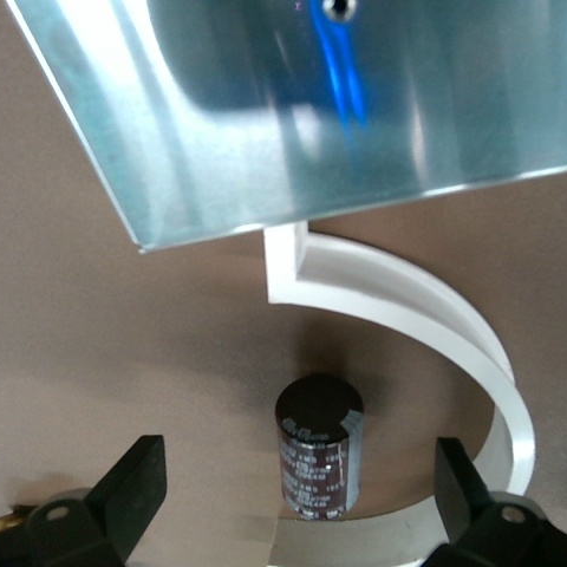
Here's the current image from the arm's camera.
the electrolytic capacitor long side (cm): 5
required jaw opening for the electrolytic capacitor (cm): 3
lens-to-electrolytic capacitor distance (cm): 14
